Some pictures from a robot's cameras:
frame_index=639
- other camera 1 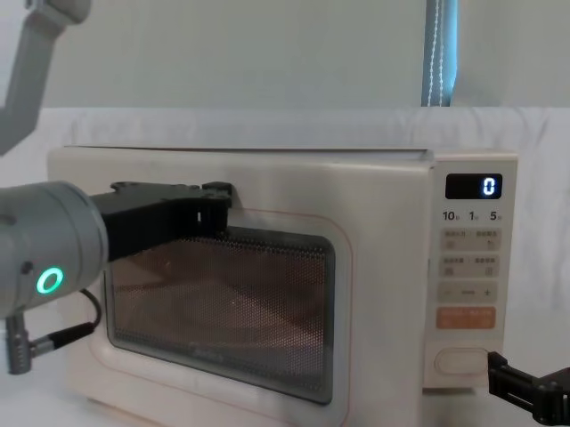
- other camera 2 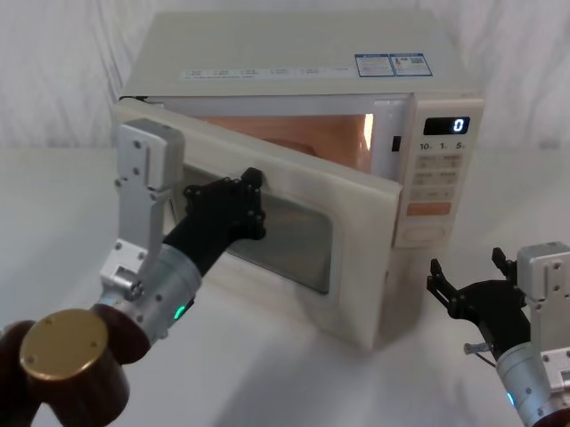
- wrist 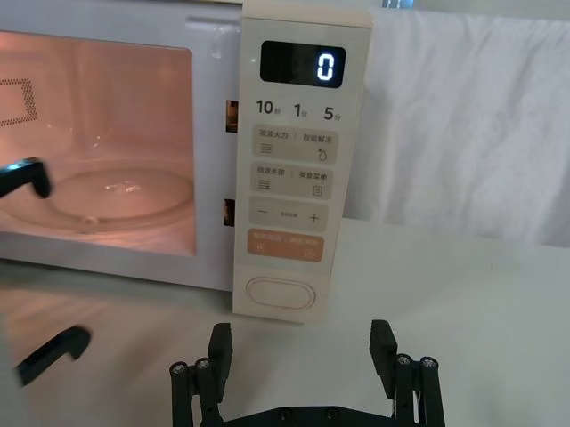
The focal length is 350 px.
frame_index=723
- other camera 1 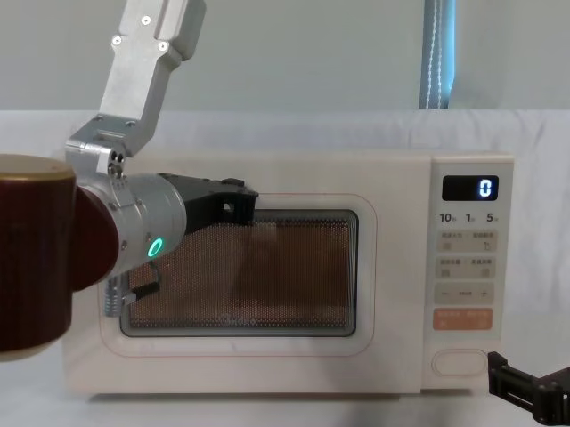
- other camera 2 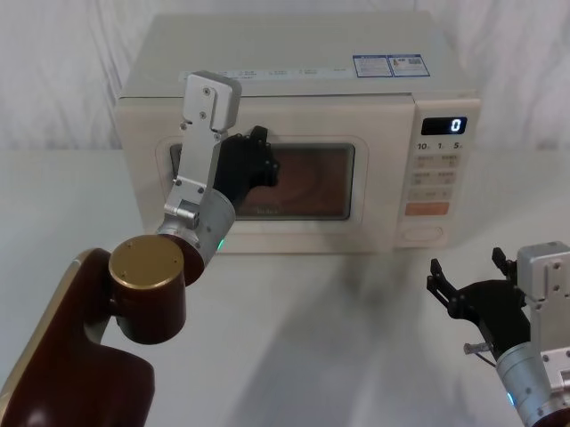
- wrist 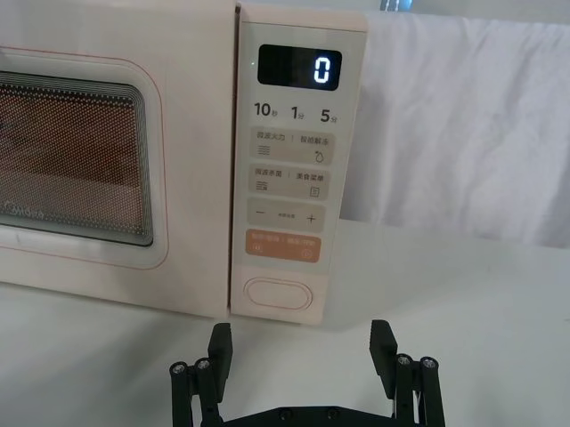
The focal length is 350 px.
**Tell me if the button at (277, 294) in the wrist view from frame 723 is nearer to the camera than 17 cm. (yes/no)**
no

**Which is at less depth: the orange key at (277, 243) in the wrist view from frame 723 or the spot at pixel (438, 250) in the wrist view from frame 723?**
the orange key at (277, 243) in the wrist view from frame 723

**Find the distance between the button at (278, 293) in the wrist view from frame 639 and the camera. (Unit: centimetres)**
29.2 cm

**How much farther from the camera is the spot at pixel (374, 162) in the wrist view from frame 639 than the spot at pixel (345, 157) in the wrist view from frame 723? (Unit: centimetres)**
34.8 cm

